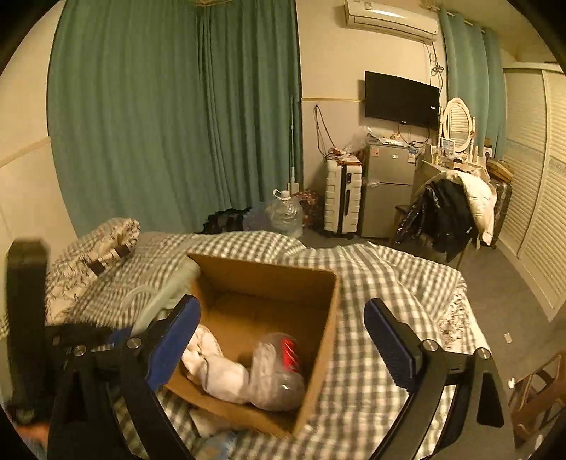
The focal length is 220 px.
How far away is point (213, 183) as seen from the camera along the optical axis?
2123mm

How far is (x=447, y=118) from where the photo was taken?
4.318 ft

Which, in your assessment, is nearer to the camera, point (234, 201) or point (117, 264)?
point (117, 264)

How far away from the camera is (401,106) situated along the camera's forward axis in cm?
142.4

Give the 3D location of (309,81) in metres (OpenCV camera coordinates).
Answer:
(0.235, -1.364, 1.554)

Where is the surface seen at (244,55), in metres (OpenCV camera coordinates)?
(-0.347, -1.674, 1.473)

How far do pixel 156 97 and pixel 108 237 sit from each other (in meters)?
1.189

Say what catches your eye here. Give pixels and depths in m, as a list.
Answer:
- jar [279, 372]: 0.205 m
- cloth [219, 372]: 0.213 m

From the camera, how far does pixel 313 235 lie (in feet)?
5.910

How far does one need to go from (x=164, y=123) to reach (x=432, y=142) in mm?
2230

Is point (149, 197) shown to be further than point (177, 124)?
No

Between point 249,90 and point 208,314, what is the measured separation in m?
2.009

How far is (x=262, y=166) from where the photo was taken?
2026 mm

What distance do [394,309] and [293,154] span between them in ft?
6.278

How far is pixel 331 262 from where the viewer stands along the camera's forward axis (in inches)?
14.11

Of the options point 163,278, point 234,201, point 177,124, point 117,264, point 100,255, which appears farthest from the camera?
point 234,201

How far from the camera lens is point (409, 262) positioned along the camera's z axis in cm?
44.8

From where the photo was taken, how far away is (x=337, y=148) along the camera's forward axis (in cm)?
178.6
